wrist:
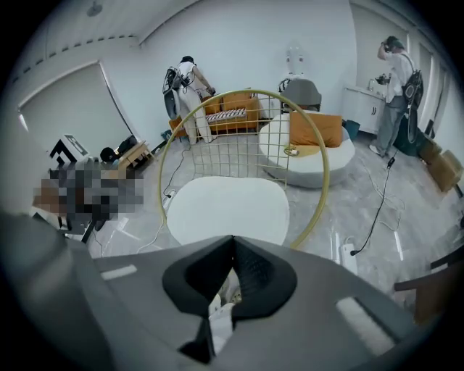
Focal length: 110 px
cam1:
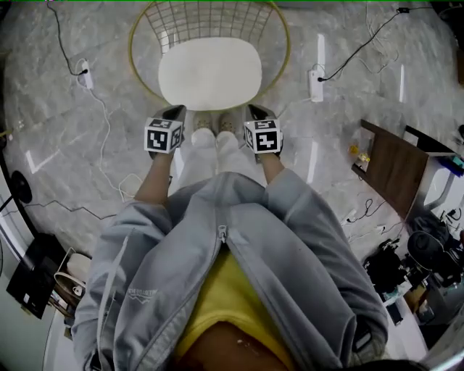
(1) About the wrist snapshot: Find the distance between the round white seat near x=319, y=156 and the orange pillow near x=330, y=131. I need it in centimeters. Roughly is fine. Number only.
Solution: 31
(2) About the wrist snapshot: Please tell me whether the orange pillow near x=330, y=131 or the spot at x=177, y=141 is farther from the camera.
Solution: spot at x=177, y=141
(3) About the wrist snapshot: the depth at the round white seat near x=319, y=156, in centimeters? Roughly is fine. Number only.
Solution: 76
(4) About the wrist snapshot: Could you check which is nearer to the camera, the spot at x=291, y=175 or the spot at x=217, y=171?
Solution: spot at x=291, y=175
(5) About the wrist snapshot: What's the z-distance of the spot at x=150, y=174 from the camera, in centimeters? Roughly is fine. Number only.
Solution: 163
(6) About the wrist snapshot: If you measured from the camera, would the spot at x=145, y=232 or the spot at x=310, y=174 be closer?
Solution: spot at x=310, y=174
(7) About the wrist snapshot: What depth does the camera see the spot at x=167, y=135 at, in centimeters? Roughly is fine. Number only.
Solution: 247
